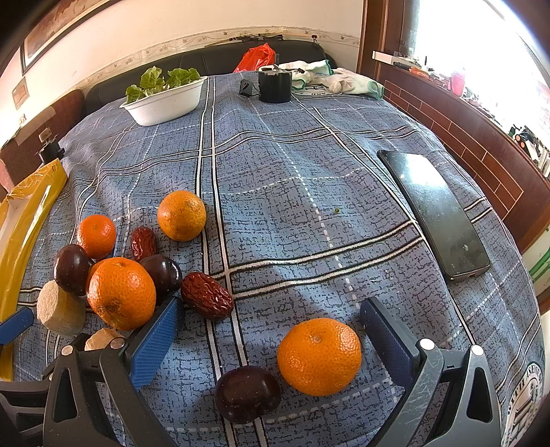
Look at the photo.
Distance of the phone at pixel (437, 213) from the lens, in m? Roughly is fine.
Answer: 0.14 m.
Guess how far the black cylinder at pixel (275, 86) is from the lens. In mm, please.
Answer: 279 mm.
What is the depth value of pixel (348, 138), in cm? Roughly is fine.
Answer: 22 cm.
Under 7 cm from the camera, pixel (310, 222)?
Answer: No.
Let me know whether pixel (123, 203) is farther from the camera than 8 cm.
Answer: Yes.
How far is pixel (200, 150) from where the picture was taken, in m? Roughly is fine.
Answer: 0.21 m.
